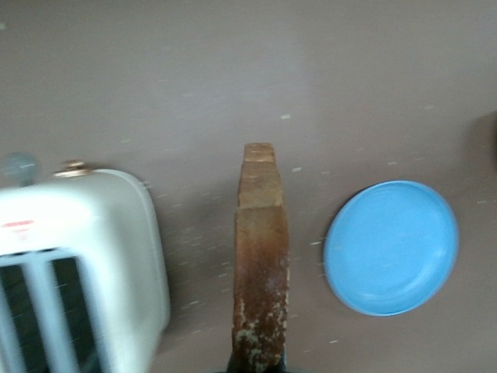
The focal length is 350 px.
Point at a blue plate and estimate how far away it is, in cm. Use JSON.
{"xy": [392, 239], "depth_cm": 51.1}
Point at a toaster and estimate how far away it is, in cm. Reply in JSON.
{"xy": [80, 301], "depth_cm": 32.8}
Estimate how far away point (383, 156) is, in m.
0.49
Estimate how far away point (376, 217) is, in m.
0.50
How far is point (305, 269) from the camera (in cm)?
50.2
